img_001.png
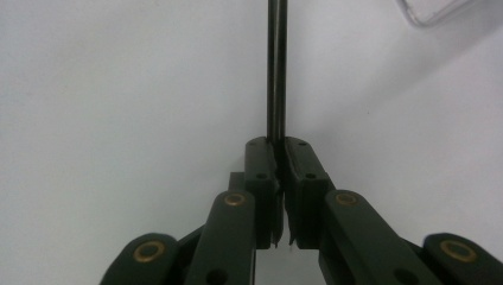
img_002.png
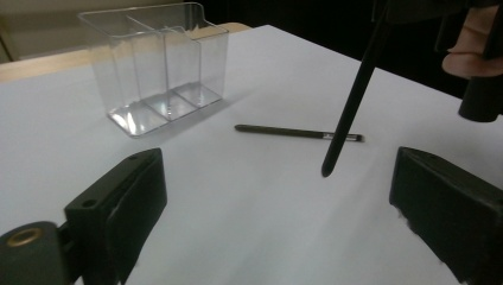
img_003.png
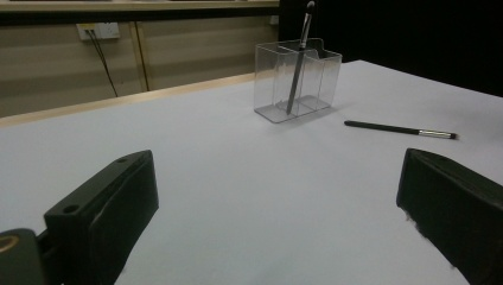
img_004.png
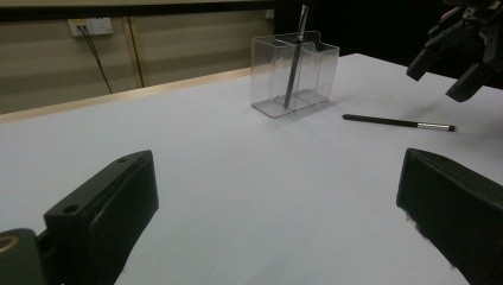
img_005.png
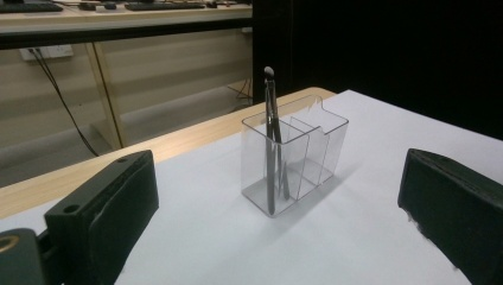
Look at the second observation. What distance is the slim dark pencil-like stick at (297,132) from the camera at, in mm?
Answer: 291
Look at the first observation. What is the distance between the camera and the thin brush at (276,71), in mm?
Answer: 91
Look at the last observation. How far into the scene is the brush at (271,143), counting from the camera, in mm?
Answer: 244
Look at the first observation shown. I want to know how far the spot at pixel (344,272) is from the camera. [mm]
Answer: 64
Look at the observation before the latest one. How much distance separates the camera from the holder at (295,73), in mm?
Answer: 351
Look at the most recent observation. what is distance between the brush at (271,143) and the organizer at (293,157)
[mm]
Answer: 31
